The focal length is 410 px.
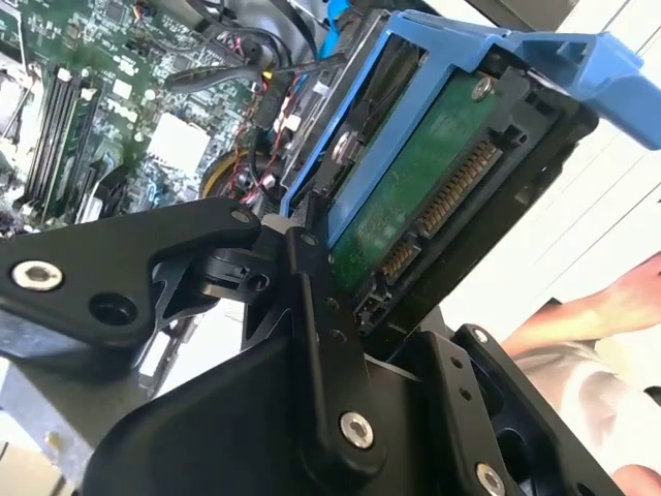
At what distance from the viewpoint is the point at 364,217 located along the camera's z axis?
0.125 metres

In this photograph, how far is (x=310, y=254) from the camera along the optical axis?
0.106 m

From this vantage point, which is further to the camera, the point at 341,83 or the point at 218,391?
the point at 341,83

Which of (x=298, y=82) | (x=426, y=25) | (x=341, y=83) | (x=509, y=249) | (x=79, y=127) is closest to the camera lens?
(x=426, y=25)

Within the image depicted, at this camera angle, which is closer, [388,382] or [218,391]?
[218,391]

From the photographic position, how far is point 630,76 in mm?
71

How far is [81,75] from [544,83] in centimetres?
37.7

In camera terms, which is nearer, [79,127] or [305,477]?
[305,477]

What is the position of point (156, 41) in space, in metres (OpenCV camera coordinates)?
(-0.139, -0.165, 0.327)

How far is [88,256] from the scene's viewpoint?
0.238ft

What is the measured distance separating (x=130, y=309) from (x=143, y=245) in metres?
0.017

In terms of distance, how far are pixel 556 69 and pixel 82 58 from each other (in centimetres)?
37.8

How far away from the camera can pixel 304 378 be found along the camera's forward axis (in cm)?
7.3

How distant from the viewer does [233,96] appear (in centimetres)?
35.1

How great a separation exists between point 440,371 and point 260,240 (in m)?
0.056

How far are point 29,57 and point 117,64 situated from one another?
7.2 centimetres

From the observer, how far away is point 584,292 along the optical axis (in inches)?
22.98

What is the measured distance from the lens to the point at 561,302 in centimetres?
60.9

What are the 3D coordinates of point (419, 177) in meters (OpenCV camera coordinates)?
(0.024, -0.018, 0.106)

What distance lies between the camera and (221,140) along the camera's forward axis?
369 mm

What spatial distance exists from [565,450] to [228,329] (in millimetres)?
245

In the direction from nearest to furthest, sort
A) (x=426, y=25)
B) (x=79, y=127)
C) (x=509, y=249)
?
(x=426, y=25), (x=79, y=127), (x=509, y=249)

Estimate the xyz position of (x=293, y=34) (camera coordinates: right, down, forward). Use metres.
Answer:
(-0.029, -0.176, 0.338)
